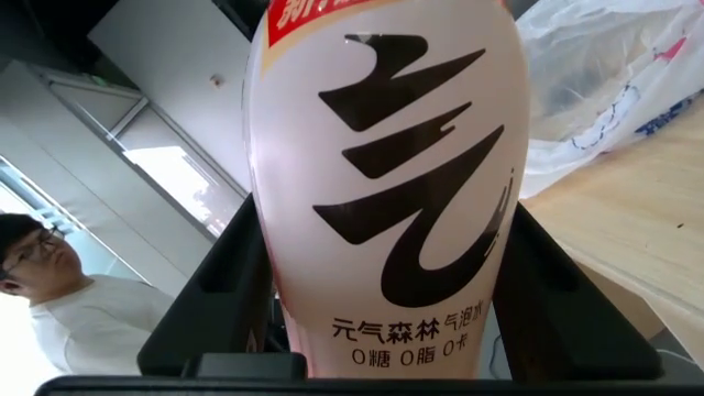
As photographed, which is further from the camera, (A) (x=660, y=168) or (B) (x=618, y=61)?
(B) (x=618, y=61)

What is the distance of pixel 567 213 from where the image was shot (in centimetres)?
36.9

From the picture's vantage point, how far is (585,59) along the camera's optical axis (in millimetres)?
526

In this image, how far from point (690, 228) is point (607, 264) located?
58 millimetres

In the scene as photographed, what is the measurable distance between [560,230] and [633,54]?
1.045 ft

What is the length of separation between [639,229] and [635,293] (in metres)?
0.065

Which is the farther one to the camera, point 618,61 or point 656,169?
point 618,61

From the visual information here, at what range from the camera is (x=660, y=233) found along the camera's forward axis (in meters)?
0.273

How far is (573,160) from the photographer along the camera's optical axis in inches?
15.27

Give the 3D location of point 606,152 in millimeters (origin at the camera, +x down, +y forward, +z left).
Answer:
(-52, 396, -285)

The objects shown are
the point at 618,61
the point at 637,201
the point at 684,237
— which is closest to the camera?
the point at 684,237

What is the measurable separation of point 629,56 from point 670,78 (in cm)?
21.9

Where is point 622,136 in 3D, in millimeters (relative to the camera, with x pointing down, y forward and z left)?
(-61, 349, -267)

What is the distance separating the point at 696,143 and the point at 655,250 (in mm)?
125

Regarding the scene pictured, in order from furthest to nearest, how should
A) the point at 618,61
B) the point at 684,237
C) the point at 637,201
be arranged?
the point at 618,61 → the point at 637,201 → the point at 684,237

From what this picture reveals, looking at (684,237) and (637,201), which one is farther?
(637,201)

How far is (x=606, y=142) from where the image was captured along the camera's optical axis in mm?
354

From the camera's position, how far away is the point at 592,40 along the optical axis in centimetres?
50.3

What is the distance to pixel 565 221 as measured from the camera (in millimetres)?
363

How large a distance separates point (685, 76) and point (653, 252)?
172 mm

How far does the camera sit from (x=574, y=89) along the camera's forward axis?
54.5cm

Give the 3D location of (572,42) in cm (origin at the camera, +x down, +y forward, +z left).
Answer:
(-22.5, 51.1, -32.0)

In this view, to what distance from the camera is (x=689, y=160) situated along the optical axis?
0.304 m
